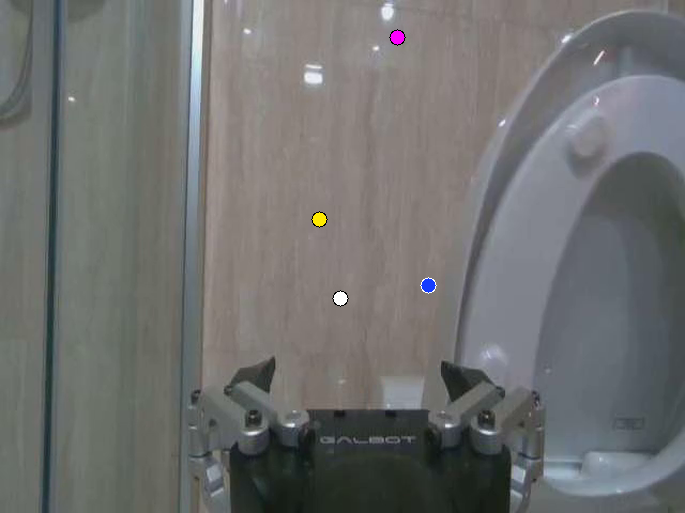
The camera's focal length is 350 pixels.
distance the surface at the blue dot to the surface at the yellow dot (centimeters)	27.7
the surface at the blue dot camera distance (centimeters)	80.5
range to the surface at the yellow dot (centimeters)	78.4
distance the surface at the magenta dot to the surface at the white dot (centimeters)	47.3
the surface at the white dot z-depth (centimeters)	78.6
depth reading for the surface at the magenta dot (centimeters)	80.0
